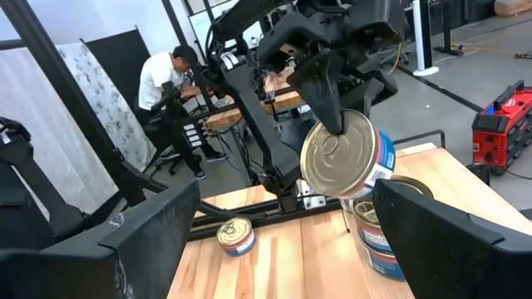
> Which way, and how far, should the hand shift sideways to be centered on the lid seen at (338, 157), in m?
right by 0.058 m
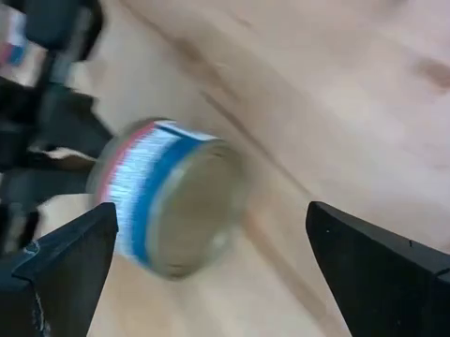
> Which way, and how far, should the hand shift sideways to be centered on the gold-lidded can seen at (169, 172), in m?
left by 0.020 m
